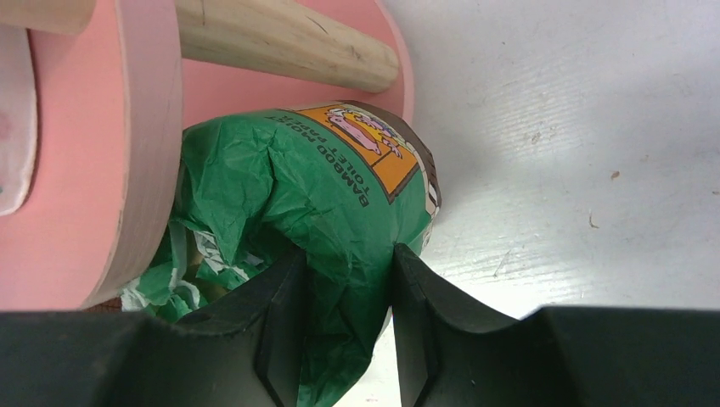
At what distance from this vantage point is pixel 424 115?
0.812ft

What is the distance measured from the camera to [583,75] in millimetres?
200

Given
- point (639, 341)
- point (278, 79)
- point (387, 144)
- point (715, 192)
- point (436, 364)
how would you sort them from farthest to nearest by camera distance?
point (278, 79)
point (715, 192)
point (387, 144)
point (436, 364)
point (639, 341)

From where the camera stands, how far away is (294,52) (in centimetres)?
14.3

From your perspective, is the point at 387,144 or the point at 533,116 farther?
the point at 533,116

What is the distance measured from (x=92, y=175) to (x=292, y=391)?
0.081 m

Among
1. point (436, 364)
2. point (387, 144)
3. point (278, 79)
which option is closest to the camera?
point (436, 364)

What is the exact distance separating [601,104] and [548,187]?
5.2cm

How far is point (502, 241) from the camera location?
0.777ft

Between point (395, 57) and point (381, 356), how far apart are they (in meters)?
0.227

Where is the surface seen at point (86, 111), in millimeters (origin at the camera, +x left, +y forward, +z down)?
(69, 93, -23)

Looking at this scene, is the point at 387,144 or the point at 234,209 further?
the point at 387,144

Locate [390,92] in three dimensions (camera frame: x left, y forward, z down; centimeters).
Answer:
(-2.0, 22.6, -6.8)

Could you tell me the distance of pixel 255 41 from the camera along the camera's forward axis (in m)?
0.126

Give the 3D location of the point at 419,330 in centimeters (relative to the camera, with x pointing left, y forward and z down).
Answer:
(-1.3, 7.9, 2.7)

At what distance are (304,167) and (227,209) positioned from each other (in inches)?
1.09

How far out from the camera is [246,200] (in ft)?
0.385

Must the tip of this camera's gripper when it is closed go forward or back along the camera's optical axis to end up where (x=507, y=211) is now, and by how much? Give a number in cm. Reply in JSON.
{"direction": "forward", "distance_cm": 8.3}

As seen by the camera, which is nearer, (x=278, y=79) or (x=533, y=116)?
(x=533, y=116)

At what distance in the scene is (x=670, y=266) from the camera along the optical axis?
0.641 feet

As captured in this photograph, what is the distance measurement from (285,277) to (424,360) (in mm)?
45

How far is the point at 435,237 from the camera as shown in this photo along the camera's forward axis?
0.259m

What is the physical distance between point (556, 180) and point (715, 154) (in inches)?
2.75

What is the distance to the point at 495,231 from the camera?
23.8 cm

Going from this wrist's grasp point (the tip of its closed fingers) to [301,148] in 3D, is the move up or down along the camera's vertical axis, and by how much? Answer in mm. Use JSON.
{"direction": "up", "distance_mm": 36}

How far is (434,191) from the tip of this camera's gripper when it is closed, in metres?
0.052

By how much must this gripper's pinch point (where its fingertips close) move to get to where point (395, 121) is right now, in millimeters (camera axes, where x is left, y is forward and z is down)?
(-21, 29, -58)
